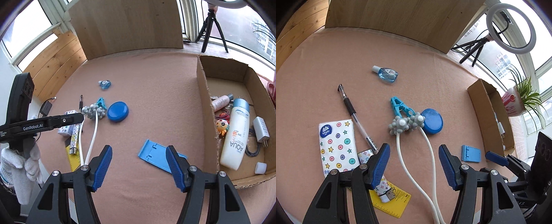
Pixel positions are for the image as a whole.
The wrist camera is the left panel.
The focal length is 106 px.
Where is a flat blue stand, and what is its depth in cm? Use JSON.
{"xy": [155, 155], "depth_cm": 16.9}
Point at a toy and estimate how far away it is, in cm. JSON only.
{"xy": [222, 127], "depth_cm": 13.3}
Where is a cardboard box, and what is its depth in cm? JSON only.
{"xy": [205, 96], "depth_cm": 15.3}
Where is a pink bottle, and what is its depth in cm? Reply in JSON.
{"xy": [221, 102], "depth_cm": 15.4}
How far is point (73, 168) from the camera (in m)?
0.201
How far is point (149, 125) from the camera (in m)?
0.205
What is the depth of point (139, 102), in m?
0.240
